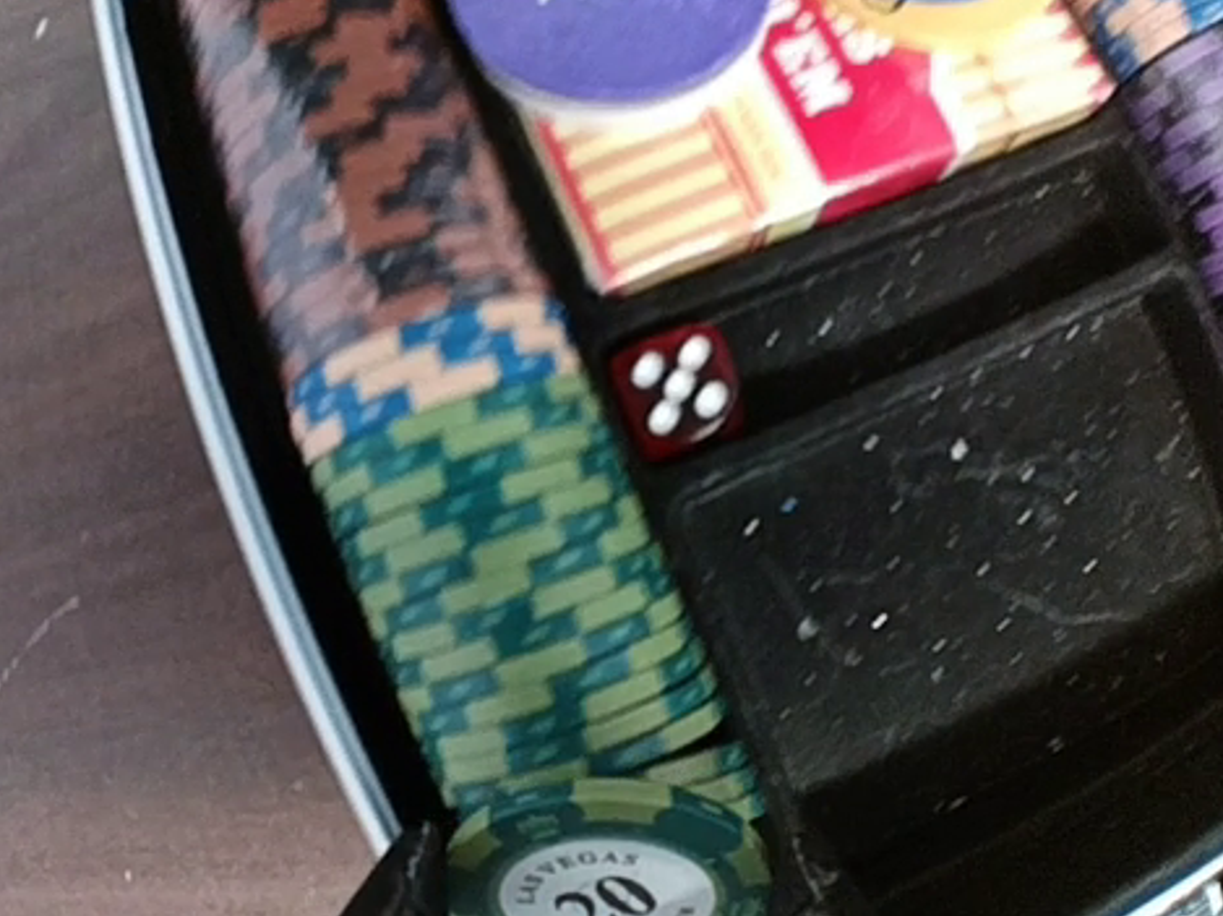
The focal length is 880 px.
open gripper how much for the red die at (671, 379)? Reply in plain English.
I'd say 16 millimeters.
Where along the depth axis is the greenish round poker chip at (595, 880), counting from the camera? Reply in plain English.
I'd say 84 millimeters.
distance from camera to the red die at (671, 379)? Reply in plain English.
The red die at (671, 379) sits about 122 millimeters away.
